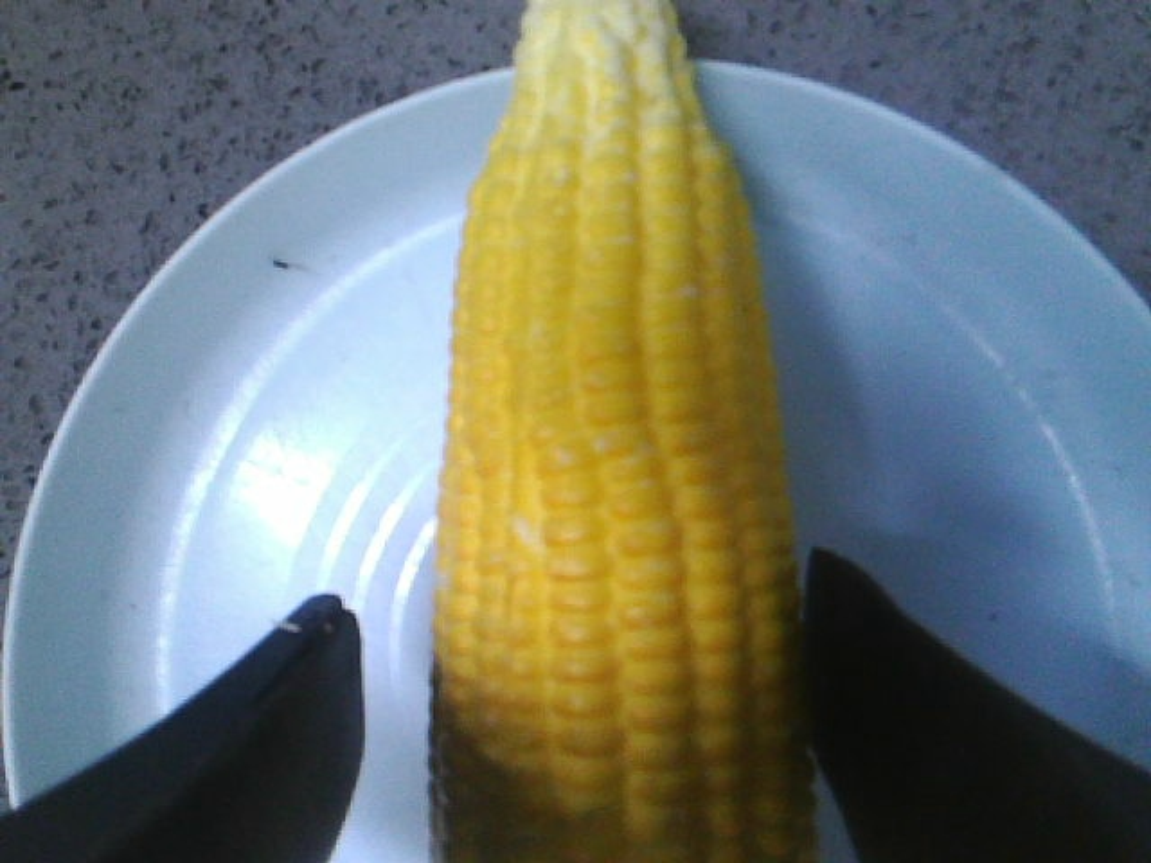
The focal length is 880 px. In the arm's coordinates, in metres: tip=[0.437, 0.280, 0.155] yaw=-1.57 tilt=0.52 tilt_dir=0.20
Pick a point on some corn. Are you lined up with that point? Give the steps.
Corn: pixel (617, 720)
Going straight down, the gripper lands at: (592, 653)
Offset right in the image ≈ 0.005 m
Offset up in the image ≈ -0.005 m
Image right, in the arm's axes = (cos(yaw), sin(yaw)) = (cos(-1.57), sin(-1.57)) = (0.001, -1.000)
Image up, in the arm's axes = (-sin(yaw), cos(yaw)) = (1.000, 0.001)
Move = offset right * image right + offset up * image up = 0.005 * (0.001, -1.000) + (-0.005) * (1.000, 0.001) = (-0.005, -0.005) m
Target = tip + move = (0.437, 0.280) + (-0.005, -0.005) = (0.432, 0.275) m
Distance to move = sqrt((-0.005)^2 + (-0.005)^2) = 0.007 m
Lined up (within 0.02 m)? 0.007 < 0.02, so yes
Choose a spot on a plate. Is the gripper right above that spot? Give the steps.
Plate: pixel (241, 466)
Going straight down, the gripper lands at: (592, 653)
Offset right in the image ≈ -0.061 m
Offset up in the image ≈ 0.028 m
Image right, in the arm's axes = (cos(yaw), sin(yaw)) = (cos(-1.57), sin(-1.57)) = (0.001, -1.000)
Image up, in the arm's axes = (-sin(yaw), cos(yaw)) = (1.000, 0.001)
Move = offset right * image right + offset up * image up = -0.061 * (0.001, -1.000) + 0.028 * (1.000, 0.001) = (0.028, 0.061) m
Target = tip + move = (0.437, 0.280) + (0.028, 0.061) = (0.465, 0.341) m
Distance to move = sqrt(0.028^2 + 0.061^2) = 0.067 m
Lined up (within 0.02 m)? 0.067 >= 0.02, so no
